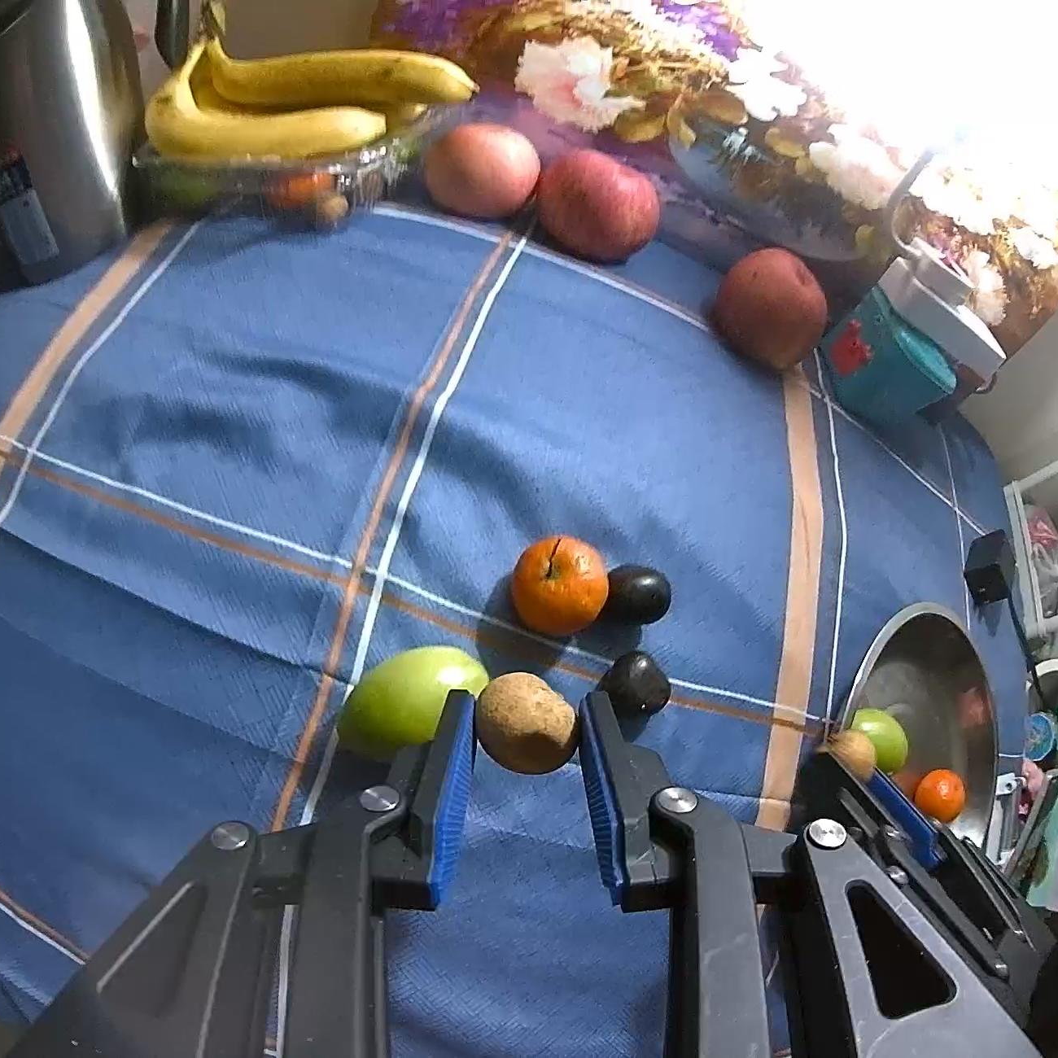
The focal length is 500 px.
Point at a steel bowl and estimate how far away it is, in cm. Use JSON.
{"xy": [921, 670], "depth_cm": 26.2}
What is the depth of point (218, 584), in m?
0.171
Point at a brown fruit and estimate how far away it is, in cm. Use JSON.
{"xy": [772, 310], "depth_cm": 24.6}
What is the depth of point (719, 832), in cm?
6.7
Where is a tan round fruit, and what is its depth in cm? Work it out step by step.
Location: (523, 718)
Opposite edges: (484, 689), (566, 762)
Size in the image = √((566 - 484)² + (762 - 689)²) = 110 px
Real size ≈ 2.7 cm
Distance from the camera = focal length × real size / size in the image = 500 × 2.7 / 110 = 12.3 cm
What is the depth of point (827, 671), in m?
0.236
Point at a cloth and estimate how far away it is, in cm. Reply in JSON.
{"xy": [167, 490], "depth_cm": 17.4}
